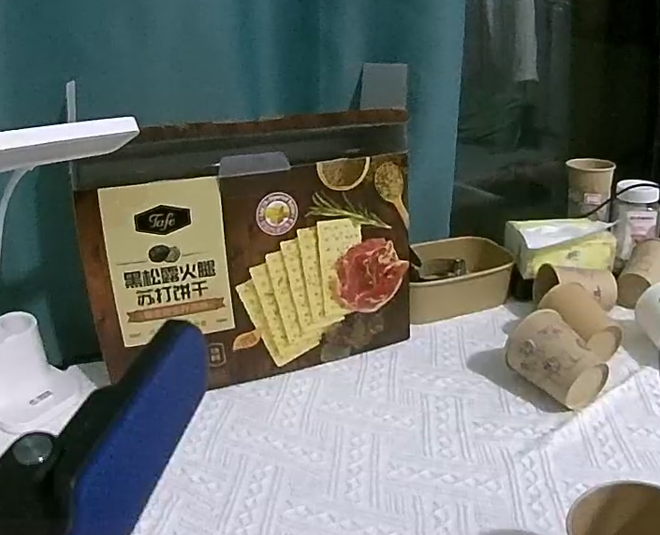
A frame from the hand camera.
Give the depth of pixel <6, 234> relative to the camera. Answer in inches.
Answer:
Looks like 22.0 inches.
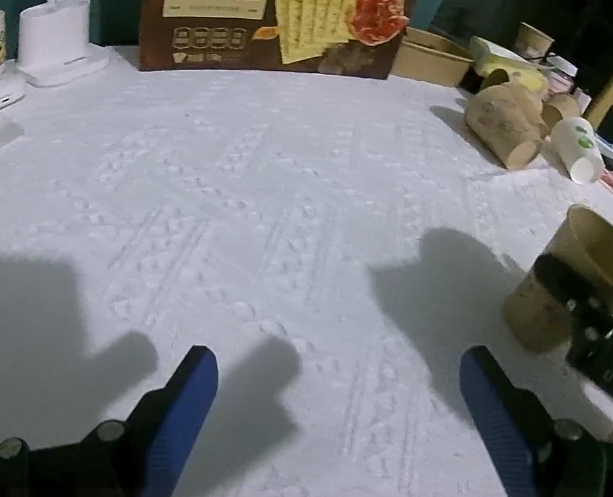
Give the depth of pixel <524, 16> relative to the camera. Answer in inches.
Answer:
Looks like 39.7 inches.
